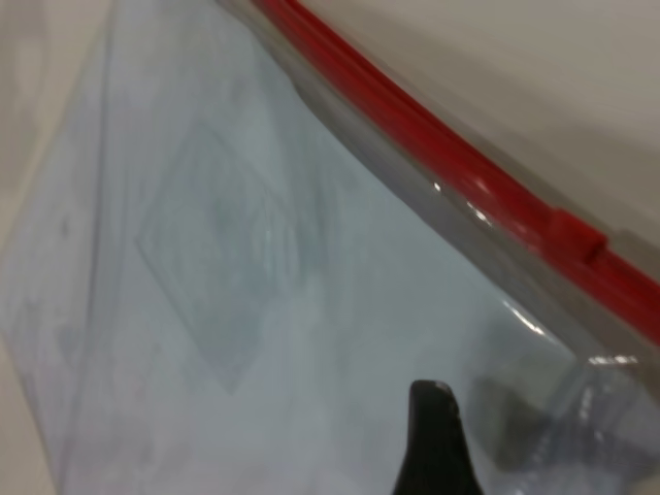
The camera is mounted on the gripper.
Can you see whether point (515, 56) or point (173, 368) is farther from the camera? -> Point (173, 368).
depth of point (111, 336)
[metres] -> 0.287 m.
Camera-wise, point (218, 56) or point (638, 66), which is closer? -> Point (638, 66).
